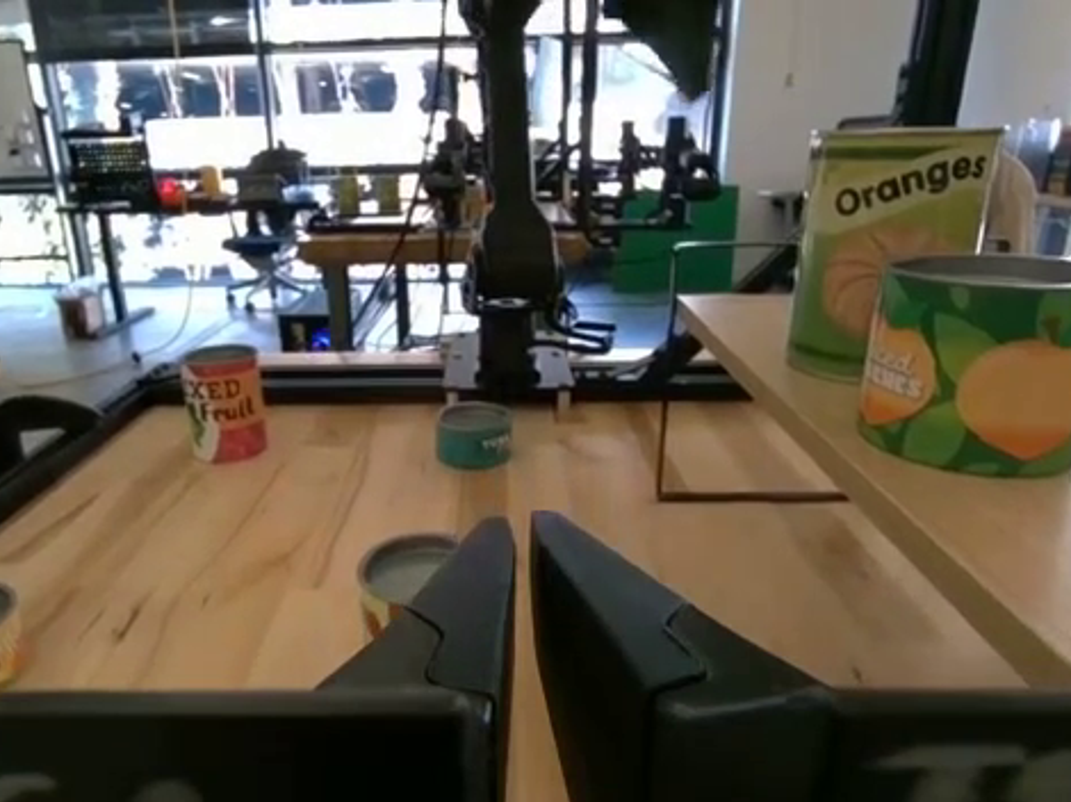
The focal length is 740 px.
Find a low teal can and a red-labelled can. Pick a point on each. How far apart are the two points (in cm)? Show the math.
Low teal can: pixel (472, 429), depth ≈ 58.6 cm
Red-labelled can: pixel (224, 408), depth ≈ 60.6 cm
Gap across the image ≈ 20.4 cm
Depth gap = 60.6 − 58.6 = 2.0 cm
Straight-line distance = √(gap across the image² + depth gap²) = √(20.4² + 2.0²) = 20.5 cm
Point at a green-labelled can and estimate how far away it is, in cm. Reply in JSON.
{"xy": [994, 326], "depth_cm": 20.9}
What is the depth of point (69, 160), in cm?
395.6
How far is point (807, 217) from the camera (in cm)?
31.3
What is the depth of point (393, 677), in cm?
6.1
